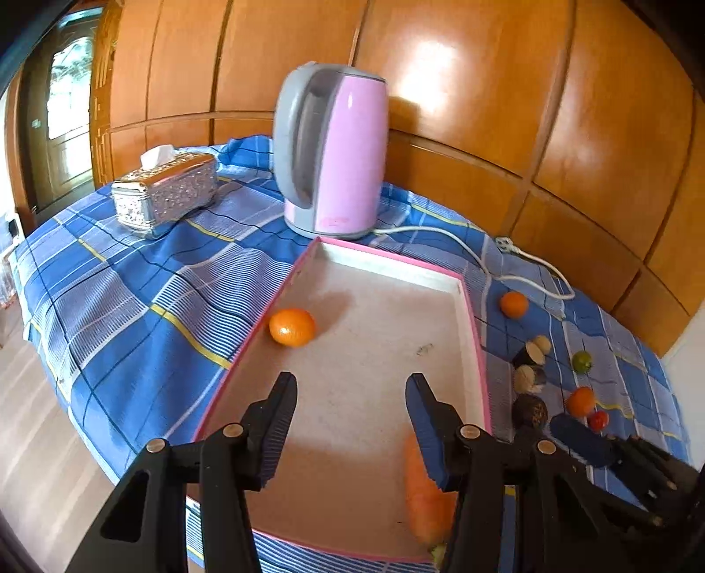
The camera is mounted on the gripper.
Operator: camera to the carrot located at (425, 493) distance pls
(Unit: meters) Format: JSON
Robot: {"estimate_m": 0.125}
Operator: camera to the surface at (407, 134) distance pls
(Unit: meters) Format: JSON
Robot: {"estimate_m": 0.441}
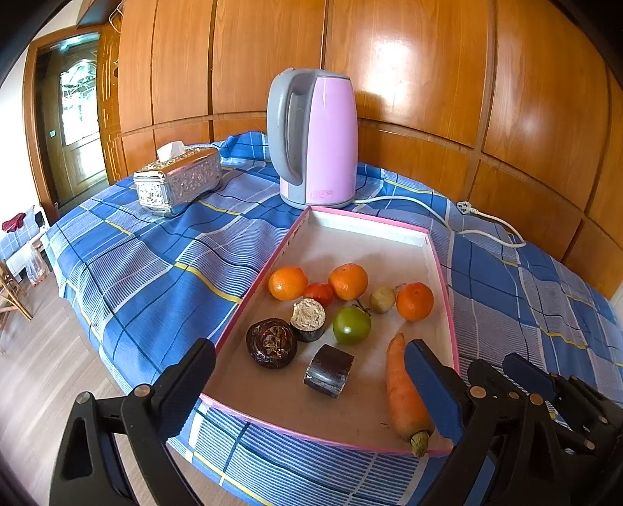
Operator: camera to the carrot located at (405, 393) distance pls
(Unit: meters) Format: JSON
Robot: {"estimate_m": 0.137}
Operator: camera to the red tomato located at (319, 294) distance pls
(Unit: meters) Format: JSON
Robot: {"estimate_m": 0.221}
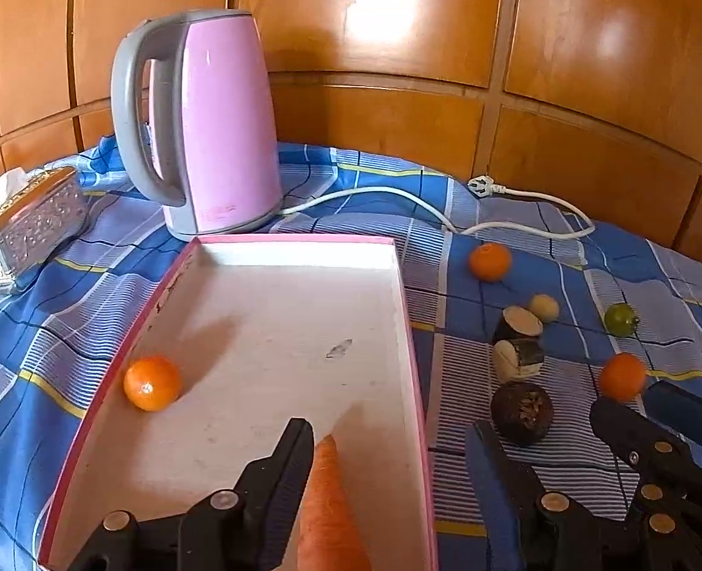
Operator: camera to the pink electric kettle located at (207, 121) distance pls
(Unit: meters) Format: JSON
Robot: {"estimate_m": 0.318}
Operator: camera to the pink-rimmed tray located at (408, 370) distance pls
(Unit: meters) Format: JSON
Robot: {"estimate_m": 0.211}
